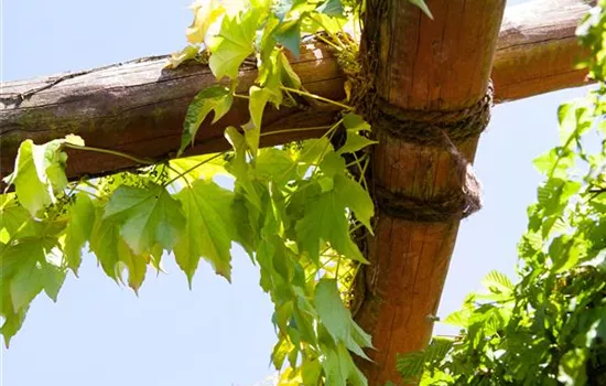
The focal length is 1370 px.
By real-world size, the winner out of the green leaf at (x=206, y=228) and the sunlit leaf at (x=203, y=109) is the green leaf.
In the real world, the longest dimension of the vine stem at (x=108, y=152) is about 0.3 feet.
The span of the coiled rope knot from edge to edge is 0.4 feet.
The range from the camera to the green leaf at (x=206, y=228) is 5.3 feet.
